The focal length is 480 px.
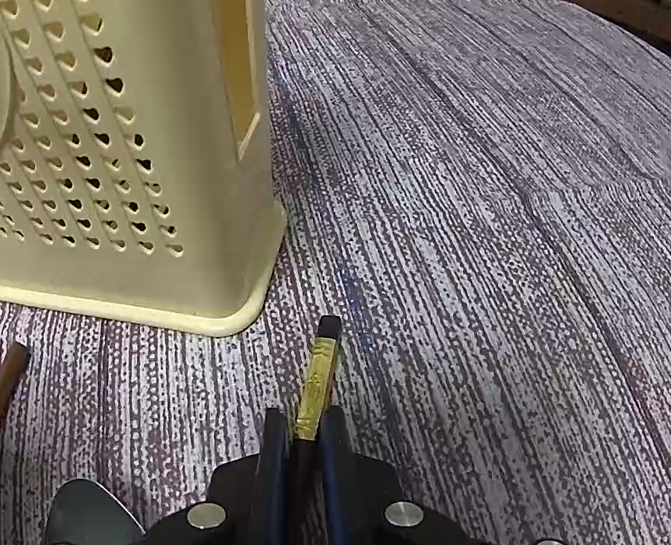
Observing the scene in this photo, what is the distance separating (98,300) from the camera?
0.489 feet

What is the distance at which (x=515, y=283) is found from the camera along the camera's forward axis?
16.2cm

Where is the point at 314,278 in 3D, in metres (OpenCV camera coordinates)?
(-0.007, 0.002, 0.163)

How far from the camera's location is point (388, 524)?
7.5 centimetres

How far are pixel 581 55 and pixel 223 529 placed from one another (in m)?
0.369

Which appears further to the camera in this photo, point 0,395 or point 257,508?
point 0,395

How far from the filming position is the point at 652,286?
6.31 inches

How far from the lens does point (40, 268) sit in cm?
13.9

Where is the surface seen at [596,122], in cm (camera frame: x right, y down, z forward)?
(14.8, -8.6, 23.2)

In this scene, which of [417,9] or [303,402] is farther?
[417,9]

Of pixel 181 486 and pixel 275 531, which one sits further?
pixel 181 486

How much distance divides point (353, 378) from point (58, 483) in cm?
9.4

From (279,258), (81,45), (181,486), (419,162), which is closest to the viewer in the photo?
(81,45)

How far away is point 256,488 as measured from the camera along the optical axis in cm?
8.6

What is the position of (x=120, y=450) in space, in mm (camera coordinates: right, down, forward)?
(-62, 51, 122)

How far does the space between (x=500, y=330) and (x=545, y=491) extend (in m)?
0.054

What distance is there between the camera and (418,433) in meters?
0.127

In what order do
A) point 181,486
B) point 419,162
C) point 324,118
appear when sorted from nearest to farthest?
1. point 181,486
2. point 419,162
3. point 324,118

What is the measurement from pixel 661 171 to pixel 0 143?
280 millimetres

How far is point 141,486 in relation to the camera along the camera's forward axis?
4.54 inches

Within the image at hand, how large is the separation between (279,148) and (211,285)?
9.8cm

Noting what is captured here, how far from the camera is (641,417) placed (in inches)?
4.99

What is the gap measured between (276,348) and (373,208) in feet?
0.233
